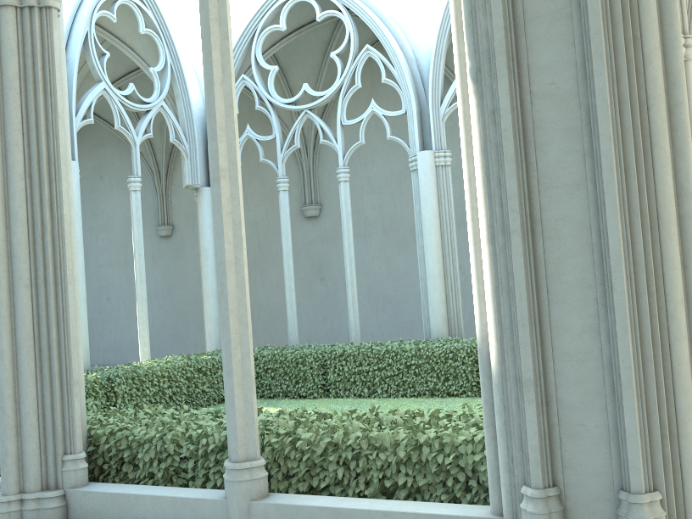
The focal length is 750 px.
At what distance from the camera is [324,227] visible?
18460 millimetres

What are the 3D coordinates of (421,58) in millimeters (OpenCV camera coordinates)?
(1320, -3542, 13277)

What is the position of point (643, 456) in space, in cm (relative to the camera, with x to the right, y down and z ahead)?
(123, 82, 313)

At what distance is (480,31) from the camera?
139 inches

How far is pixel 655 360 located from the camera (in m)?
3.20

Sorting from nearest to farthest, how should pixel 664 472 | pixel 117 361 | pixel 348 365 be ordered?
pixel 664 472 < pixel 348 365 < pixel 117 361

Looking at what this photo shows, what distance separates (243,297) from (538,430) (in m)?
1.88

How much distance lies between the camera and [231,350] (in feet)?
14.2

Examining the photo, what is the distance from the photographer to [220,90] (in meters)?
4.44

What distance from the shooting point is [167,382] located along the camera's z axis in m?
11.6

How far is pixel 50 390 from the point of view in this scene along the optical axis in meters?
4.95

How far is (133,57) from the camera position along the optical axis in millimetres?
14396

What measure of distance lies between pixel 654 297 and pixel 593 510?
964mm

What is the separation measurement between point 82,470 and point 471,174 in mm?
3210

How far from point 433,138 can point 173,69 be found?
5.10 metres

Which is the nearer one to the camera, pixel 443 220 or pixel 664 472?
pixel 664 472

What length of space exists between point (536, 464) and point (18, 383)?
340 cm

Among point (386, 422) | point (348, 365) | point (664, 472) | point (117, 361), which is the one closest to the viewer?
point (664, 472)

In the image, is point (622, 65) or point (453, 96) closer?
point (622, 65)

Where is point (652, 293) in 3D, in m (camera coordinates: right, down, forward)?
(1.30, 0.15, 3.21)

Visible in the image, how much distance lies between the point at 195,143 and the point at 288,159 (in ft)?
16.1

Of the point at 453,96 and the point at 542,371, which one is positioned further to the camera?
the point at 453,96

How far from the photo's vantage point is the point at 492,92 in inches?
138
